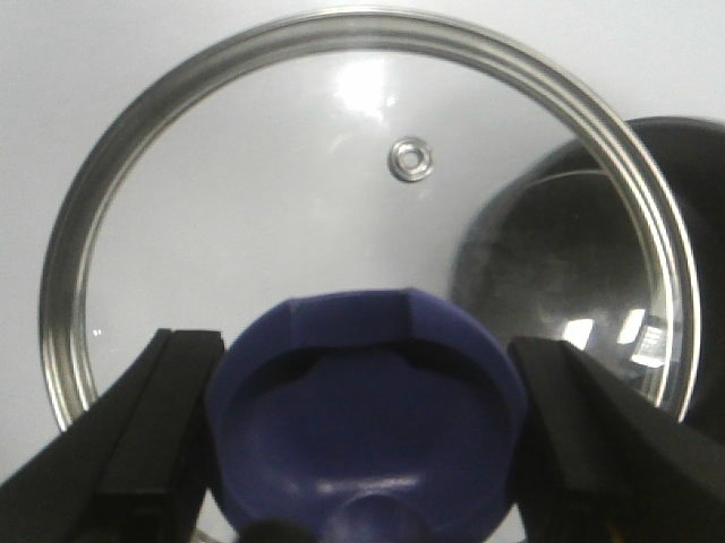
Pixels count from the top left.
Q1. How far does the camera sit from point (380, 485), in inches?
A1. ~3.7in.

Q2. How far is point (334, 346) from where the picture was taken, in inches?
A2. ~3.5in.

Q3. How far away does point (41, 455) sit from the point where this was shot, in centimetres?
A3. ~7.4cm.

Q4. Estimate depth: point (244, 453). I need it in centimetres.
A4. ~9.0cm.

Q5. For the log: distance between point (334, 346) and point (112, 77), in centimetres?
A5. ~29.1cm.

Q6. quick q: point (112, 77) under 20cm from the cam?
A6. No.

